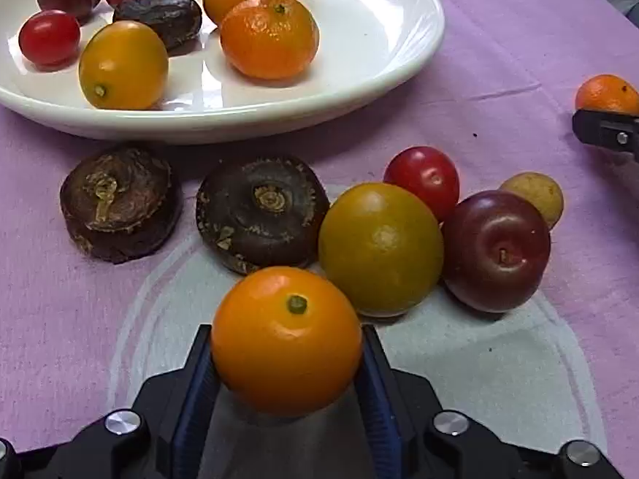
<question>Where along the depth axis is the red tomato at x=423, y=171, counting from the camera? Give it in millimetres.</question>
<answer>That's 142 mm.</answer>
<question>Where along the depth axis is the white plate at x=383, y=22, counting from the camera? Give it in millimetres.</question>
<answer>That's 232 mm.</answer>
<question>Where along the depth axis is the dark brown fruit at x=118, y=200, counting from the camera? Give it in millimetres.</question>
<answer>That's 135 mm.</answer>
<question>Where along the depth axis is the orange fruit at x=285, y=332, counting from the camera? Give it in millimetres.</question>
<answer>That's 93 mm.</answer>
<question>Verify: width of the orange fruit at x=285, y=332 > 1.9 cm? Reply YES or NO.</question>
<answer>YES</answer>
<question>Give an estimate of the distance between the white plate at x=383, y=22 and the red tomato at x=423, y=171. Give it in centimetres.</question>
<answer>Close to 13.4 cm.</answer>
